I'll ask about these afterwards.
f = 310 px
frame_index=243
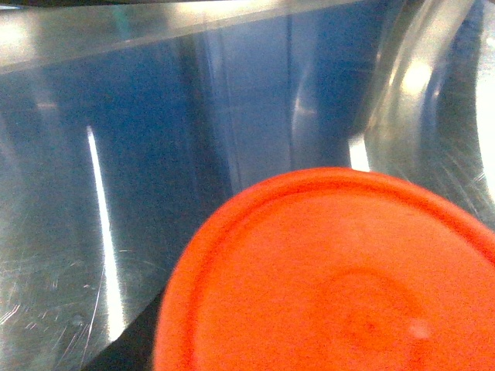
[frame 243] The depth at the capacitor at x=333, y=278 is 64 mm.
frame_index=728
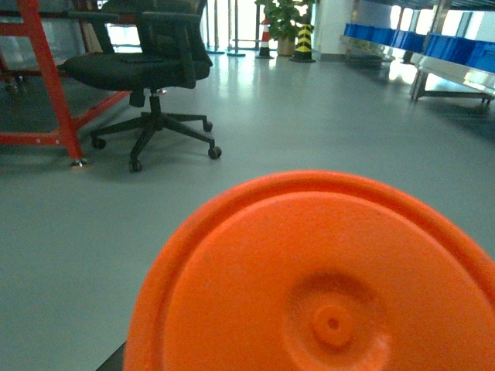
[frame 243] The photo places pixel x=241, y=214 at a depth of 69 mm.
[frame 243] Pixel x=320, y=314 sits 61 mm from the camera.
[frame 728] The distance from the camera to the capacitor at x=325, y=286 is 82 mm.
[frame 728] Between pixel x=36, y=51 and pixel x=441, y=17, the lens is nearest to pixel x=36, y=51.
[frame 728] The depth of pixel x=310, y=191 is 88 mm.
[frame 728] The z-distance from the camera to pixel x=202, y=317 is 80 mm.
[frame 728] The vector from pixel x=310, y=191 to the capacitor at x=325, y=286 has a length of 26 mm.
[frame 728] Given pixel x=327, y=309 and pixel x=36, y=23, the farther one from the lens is pixel x=36, y=23.
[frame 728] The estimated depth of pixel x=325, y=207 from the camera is 87 mm.
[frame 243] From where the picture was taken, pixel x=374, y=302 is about 61 mm away.
